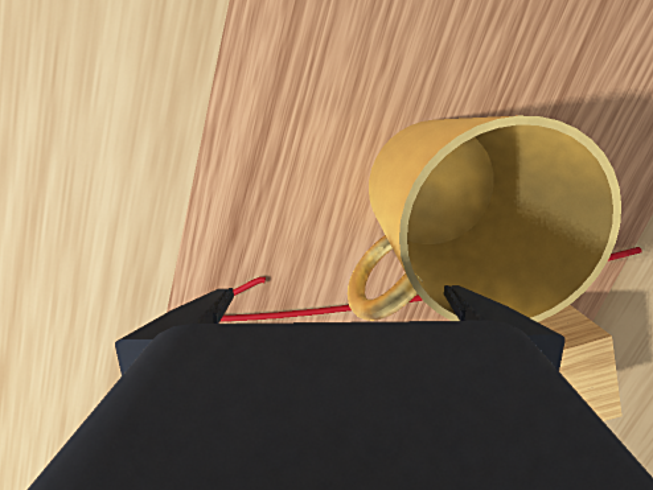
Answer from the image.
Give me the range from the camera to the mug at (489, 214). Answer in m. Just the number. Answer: 0.235
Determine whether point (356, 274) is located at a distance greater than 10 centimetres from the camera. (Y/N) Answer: Y
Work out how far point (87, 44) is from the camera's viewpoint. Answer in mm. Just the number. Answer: 218
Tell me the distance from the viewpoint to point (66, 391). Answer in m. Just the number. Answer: 0.294
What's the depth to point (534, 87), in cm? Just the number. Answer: 22.2
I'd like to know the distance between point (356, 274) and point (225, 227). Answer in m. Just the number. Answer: 0.096
